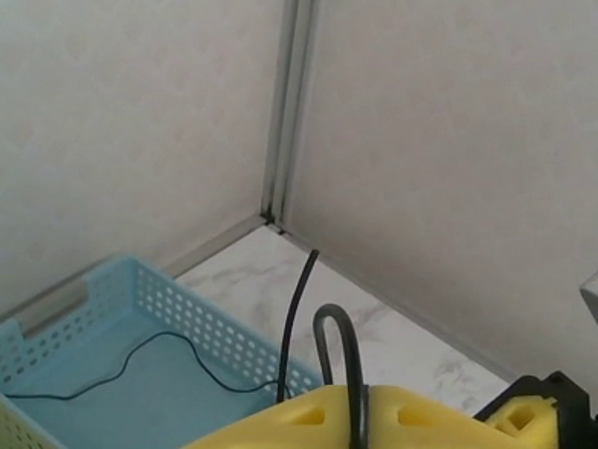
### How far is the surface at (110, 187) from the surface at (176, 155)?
0.09 m

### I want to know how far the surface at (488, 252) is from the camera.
0.76 m

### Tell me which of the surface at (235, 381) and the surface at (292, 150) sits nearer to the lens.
the surface at (235, 381)

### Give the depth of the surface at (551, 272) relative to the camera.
0.71 m

